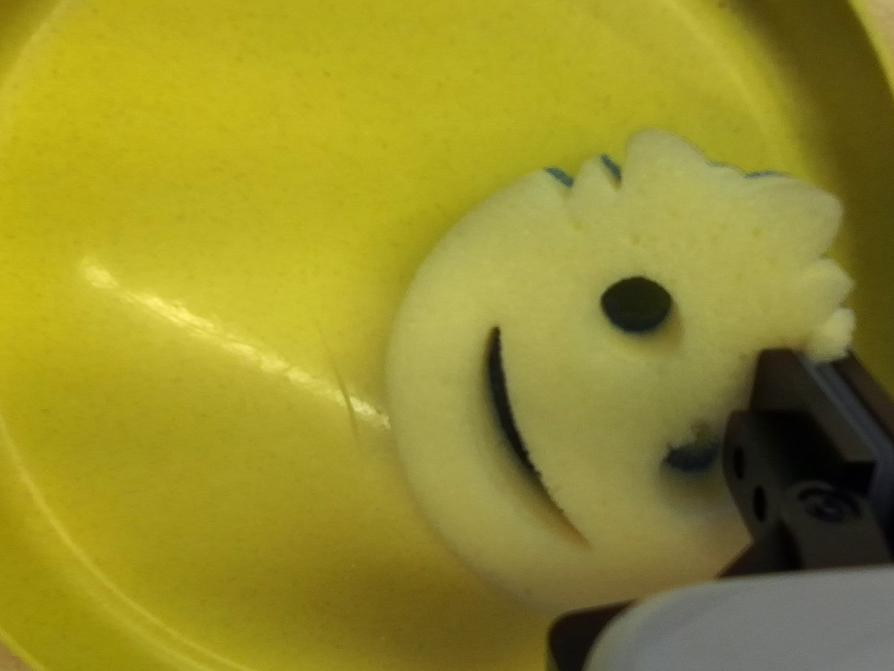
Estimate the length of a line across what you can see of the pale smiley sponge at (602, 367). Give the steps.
Real size ≈ 10.2 cm
Edges: (490, 582), (710, 160)
Size in the image = sqrt((710 - 490)^2 + (582 - 160)^2) = 476 px
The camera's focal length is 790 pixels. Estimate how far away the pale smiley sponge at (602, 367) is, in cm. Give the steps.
Depth = focal length * real size / size in the image = 790 * 10.2 / 476 = 16.9 cm
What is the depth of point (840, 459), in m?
0.118
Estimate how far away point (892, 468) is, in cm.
11.9
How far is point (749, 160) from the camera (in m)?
0.193
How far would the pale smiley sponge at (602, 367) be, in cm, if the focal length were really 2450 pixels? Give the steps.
Depth = focal length * real size / size in the image = 2450 * 10.2 / 476 = 52.5 cm
